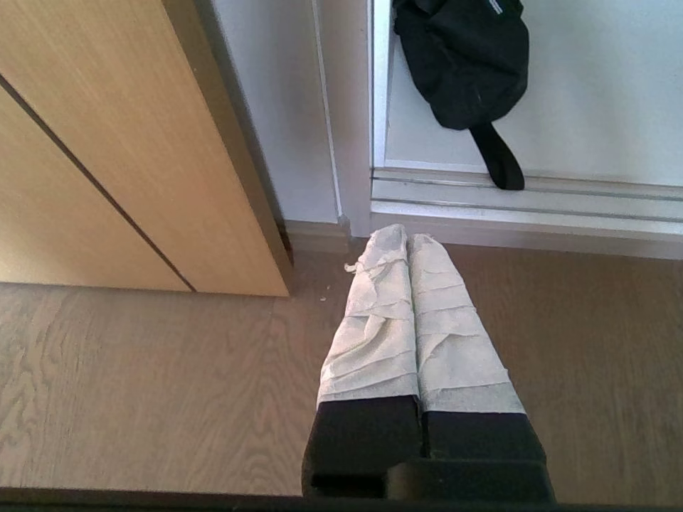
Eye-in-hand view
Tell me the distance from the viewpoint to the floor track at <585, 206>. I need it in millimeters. about 704 millimeters
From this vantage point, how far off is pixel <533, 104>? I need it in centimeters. about 79.0 centimeters
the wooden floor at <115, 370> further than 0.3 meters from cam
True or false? true
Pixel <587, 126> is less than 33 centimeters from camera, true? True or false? false
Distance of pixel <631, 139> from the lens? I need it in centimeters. about 74.9 centimeters
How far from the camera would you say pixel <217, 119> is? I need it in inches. about 14.8 inches
